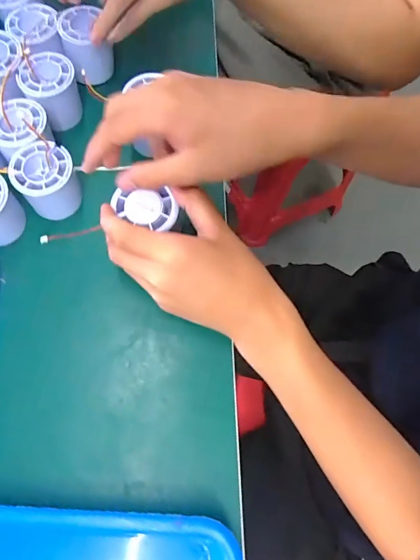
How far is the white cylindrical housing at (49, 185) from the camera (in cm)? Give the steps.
Edges: (49, 140), (50, 220)
True size ≈ 7.5 cm
Size in the image = √((50 - 49)² + (220 - 140)²) = 80 px
Focal length ≈ 380 px
Depth = focal length × true size / size in the image = 380 × 7.5 / 80 = 35.6 cm
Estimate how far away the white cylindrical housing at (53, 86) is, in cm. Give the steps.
Edges: (29, 56), (81, 119)
True size ≈ 8.5 cm
Size in the image = √((81 - 29)² + (119 - 56)²) = 82 px
Depth = focal length × true size / size in the image = 380 × 8.5 / 82 = 39.4 cm
